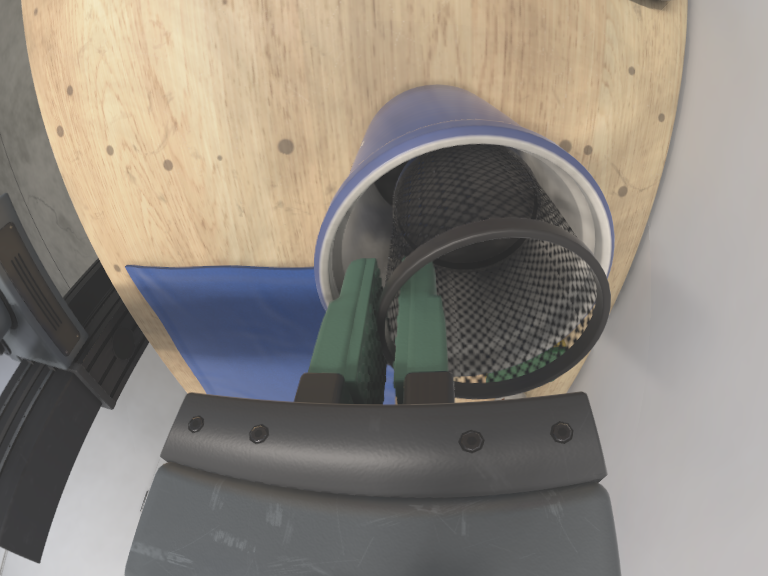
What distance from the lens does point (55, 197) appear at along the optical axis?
3.962 feet

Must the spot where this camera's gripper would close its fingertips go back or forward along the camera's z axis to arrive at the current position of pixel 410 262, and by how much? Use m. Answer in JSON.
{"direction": "back", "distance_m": 0.037}

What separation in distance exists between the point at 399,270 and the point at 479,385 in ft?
0.232

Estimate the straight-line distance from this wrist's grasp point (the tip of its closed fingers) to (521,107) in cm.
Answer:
19.6

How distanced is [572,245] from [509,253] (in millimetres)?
111

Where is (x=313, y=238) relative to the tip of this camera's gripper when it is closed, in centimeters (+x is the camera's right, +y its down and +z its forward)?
(-7.0, -4.9, 17.8)

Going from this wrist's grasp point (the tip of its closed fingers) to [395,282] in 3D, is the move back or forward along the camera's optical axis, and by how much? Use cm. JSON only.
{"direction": "back", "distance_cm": 3.4}

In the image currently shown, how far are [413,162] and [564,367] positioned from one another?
0.117 m

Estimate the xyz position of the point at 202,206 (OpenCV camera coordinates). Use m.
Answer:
(-0.174, -0.078, 0.288)

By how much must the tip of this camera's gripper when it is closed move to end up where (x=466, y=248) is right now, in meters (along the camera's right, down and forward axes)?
(0.045, -0.027, 0.067)

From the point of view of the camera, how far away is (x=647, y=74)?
0.597 ft

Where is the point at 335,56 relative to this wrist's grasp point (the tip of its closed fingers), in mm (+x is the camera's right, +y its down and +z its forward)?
(-40, -171, 74)

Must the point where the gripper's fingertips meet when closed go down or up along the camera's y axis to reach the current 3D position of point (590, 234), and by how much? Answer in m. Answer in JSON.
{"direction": "up", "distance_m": 0.026}

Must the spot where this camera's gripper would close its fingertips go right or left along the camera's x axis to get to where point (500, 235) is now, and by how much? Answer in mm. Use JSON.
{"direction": "right", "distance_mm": 26}

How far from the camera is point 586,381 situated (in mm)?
411

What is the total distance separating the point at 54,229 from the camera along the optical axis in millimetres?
1342

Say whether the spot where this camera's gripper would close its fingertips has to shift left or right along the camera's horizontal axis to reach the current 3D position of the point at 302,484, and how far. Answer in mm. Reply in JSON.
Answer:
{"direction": "left", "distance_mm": 20}

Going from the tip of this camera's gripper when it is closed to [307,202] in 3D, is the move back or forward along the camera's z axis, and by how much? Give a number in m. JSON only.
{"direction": "forward", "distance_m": 0.154}

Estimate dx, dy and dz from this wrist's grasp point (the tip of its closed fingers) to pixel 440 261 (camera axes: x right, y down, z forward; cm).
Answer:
(3.0, -1.9, 7.2)

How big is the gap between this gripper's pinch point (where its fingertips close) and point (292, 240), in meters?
0.207
